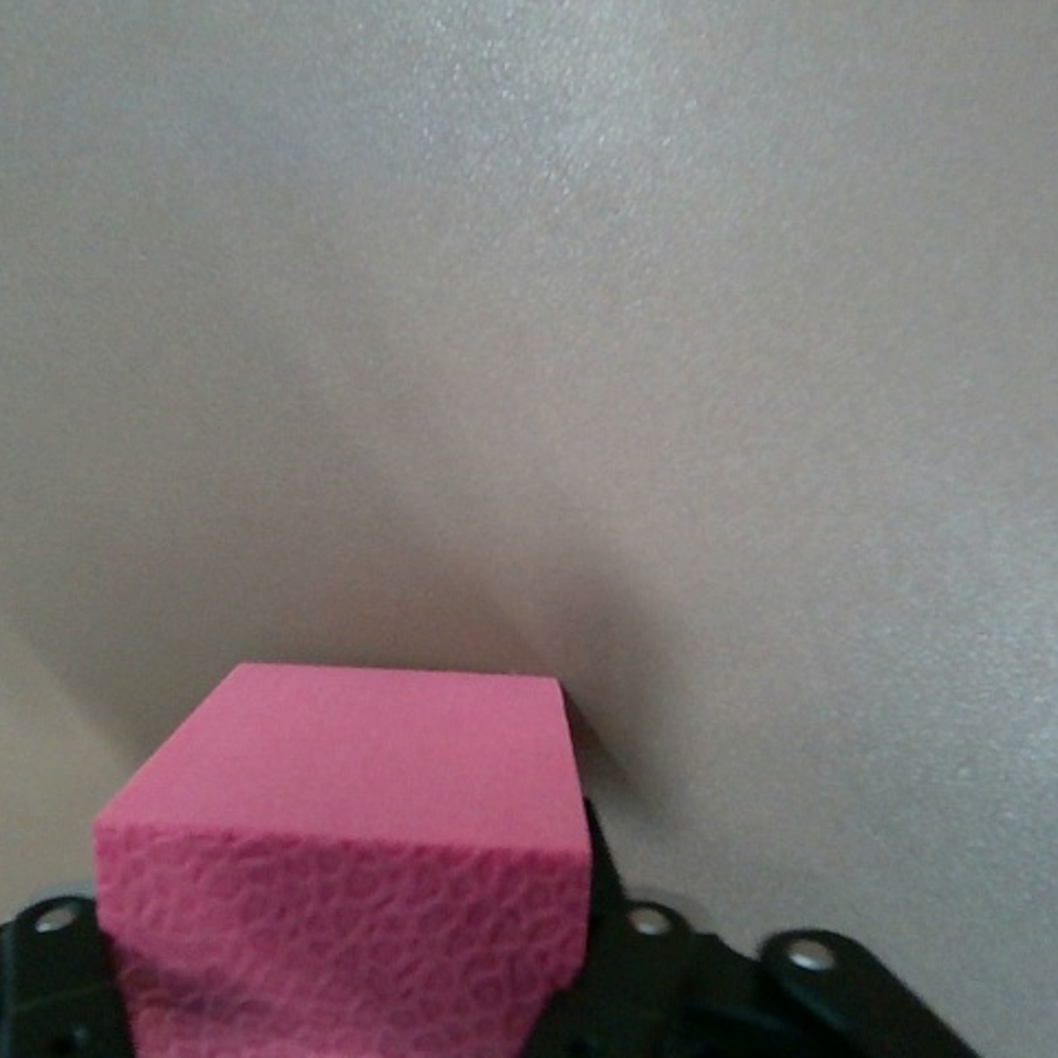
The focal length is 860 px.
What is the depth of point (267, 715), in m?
0.139
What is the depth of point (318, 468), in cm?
15.7
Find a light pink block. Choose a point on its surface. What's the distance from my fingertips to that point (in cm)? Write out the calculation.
Where the fingertips would meet: at (385, 861), depth: about 16.4 cm
Light pink block: at (347, 860), depth: about 10.3 cm
Ahead = object depth - fingertip depth = 10.3 - 16.4 = -6.1 cm
Right of the fingertips: about -0.1 cm
Down from the fingertips: about -2.3 cm
Straight-line distance = sqrt(ahead^2 + right^2 + down^2) = sqrt((-6.1)^2 + (-0.1)^2 + (-2.3)^2) = 6.5 cm
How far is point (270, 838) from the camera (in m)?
0.104
